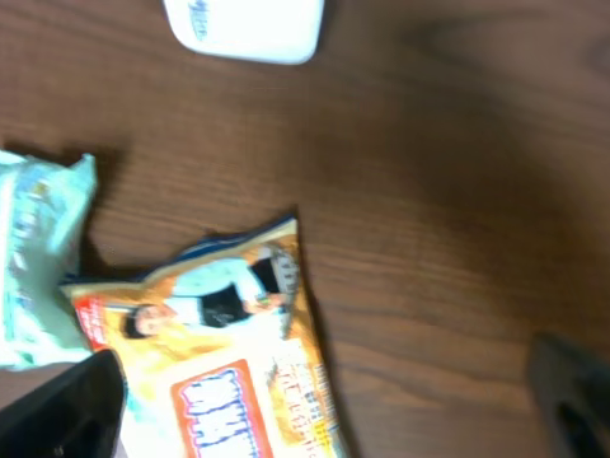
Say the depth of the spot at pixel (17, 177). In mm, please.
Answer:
207 millimeters, roughly.
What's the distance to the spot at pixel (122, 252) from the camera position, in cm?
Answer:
Approximately 25.2 centimeters.
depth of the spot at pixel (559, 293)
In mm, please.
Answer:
Looks like 268 millimeters.
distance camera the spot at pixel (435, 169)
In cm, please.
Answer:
27.2 centimeters.
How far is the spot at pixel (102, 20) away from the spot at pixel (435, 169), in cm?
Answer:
Straight line: 23.8 centimeters.
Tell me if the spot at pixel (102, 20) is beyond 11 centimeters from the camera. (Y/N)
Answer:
Y.
